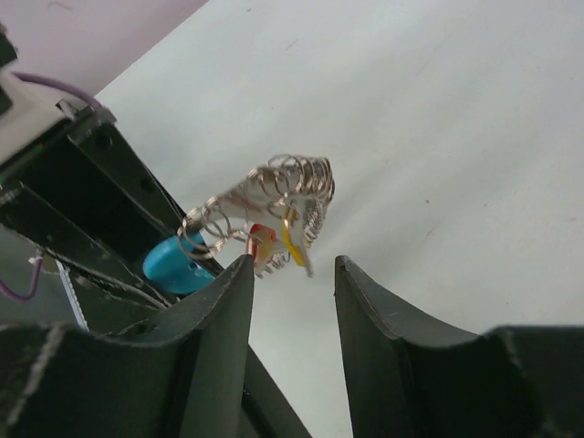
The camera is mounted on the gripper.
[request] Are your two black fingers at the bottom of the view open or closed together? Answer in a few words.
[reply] Open, with a gap between
[request] Estimate the distance from the camera to the yellow tag at pixel (290, 247).
[reply] 19.4 cm
[request] Now find how far the yellow tag at pixel (290, 247) is from the point at (331, 145).
[reply] 28.8 cm
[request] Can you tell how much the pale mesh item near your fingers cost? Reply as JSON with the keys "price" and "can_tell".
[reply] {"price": null, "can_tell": false}
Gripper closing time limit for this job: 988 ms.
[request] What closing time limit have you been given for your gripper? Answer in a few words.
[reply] 988 ms
[request] Could you estimate how far the point at (370, 191) is from the camera?
[reply] 41.4 cm
[request] Can you measure the point at (370, 191) to the point at (464, 229)?
[reply] 10.8 cm
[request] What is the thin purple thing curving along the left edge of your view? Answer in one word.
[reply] Cable
